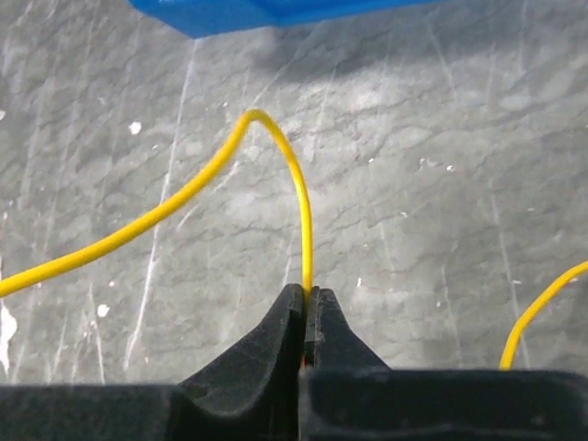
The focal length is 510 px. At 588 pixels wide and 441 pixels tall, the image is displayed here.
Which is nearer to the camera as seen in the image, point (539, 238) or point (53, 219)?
point (539, 238)

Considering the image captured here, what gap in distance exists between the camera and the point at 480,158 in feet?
0.590

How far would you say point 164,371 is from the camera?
248mm

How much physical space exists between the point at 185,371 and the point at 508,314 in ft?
0.488

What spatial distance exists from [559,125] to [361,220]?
0.258 feet

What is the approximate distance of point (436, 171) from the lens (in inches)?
7.37

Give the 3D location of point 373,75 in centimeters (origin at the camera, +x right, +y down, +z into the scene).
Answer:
(3.2, -5.7, 20.2)

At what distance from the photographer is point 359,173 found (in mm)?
203

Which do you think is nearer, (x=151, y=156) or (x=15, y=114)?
(x=151, y=156)

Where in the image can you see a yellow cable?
[118,240]

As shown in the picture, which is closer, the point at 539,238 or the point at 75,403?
the point at 75,403

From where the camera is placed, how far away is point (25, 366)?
29.9 centimetres

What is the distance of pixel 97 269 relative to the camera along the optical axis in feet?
0.897

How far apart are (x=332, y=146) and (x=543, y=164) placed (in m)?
0.081

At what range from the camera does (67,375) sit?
28.2 cm

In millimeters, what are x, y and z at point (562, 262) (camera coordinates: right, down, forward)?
(90, 14, 164)

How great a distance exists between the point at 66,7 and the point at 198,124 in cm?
12.0

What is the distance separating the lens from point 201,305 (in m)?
0.238
